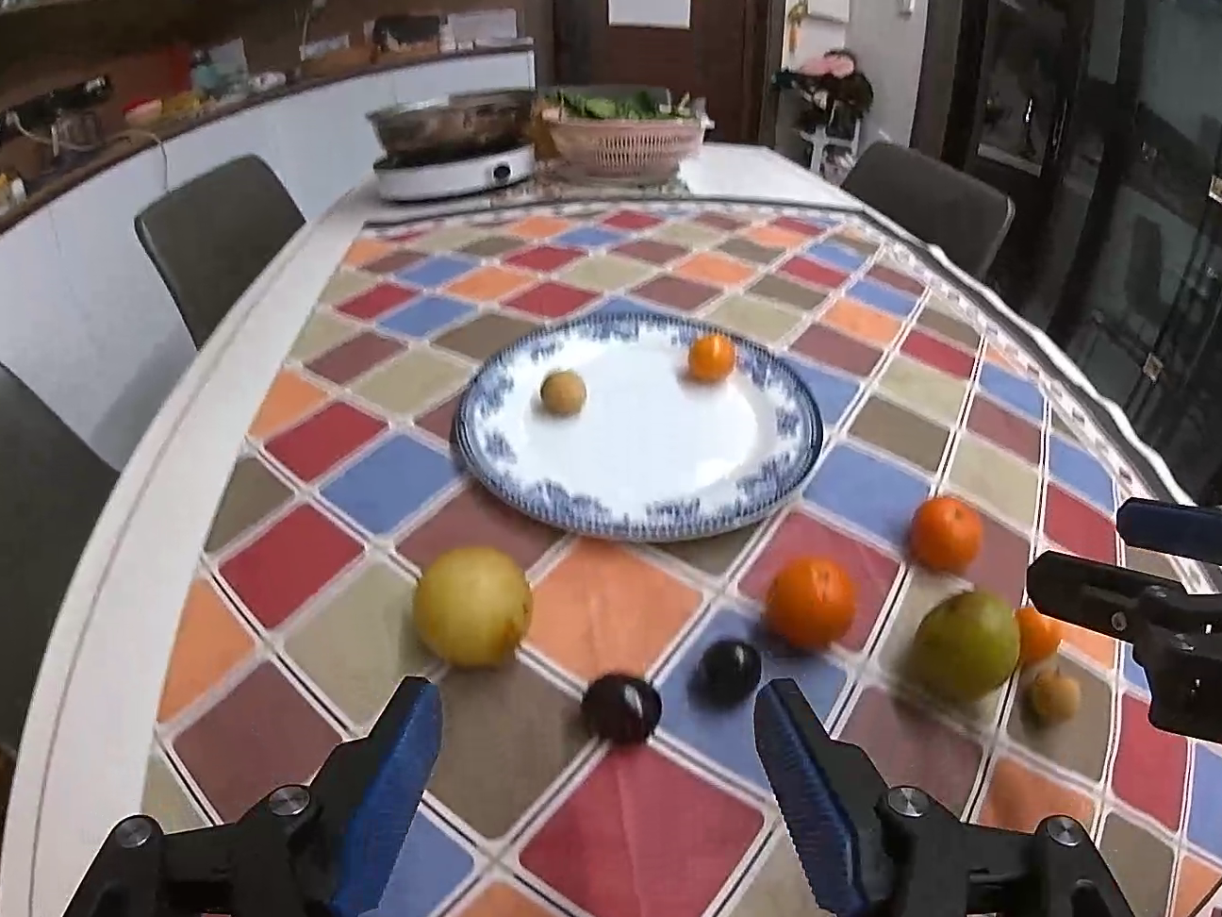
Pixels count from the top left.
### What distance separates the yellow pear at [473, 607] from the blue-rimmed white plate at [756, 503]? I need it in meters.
roughly 0.151m

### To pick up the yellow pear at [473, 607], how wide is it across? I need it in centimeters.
4.7cm wide.

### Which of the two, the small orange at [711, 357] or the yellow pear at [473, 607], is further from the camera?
That's the small orange.

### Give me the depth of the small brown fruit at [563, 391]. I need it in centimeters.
It's roughly 33.5cm from the lens.

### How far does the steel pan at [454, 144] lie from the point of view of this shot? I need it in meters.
About 0.648m from the camera.

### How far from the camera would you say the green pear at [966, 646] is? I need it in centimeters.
Looks like 19.6cm.

